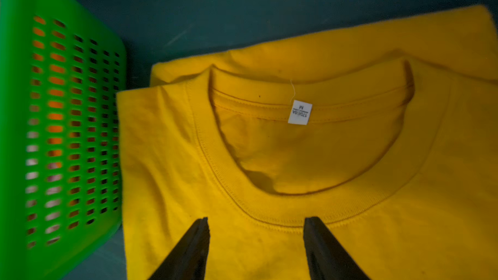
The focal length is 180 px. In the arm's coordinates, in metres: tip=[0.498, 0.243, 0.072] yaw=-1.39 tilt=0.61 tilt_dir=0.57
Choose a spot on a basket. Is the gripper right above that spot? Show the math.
Basket: pixel (62, 60)
Spot straight below the gripper: (267, 208)
Gap right in the image ≈ -0.129 m
Gap up in the image ≈ 0.096 m
Image right, in the arm's axes = (cos(yaw), sin(yaw)) = (cos(-1.39), sin(-1.39)) = (0.180, -0.984)
Image up, in the arm's axes = (-sin(yaw), cos(yaw)) = (0.984, 0.180)
Move = gap right × image right + gap up × image up = -0.129 × (0.180, -0.984) + 0.096 × (0.984, 0.180) = (0.071, 0.144) m
Target = tip + move = (0.498, 0.243) + (0.071, 0.144) = (0.569, 0.387) m
Length of the move = √(0.071² + 0.144²) = 0.161 m
Lined up (within 0.02 m)? 0.161 ≥ 0.02, so no
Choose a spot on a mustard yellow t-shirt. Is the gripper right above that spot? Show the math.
Mustard yellow t-shirt: pixel (397, 164)
Spot straight below the gripper: (267, 208)
Gap right in the image ≈ 0.088 m
Gap up in the image ≈ 0.032 m
Image right, in the arm's axes = (cos(yaw), sin(yaw)) = (cos(-1.39), sin(-1.39)) = (0.180, -0.984)
Image up, in the arm's axes = (-sin(yaw), cos(yaw)) = (0.984, 0.180)
Move = gap right × image right + gap up × image up = 0.088 × (0.180, -0.984) + 0.032 × (0.984, 0.180) = (0.047, -0.081) m
Target = tip + move = (0.498, 0.243) + (0.047, -0.081) = (0.545, 0.162) m
Length of the move = √(0.047² + (-0.081)²) = 0.094 m
Lined up (within 0.02 m)? 0.094 ≥ 0.02, so no
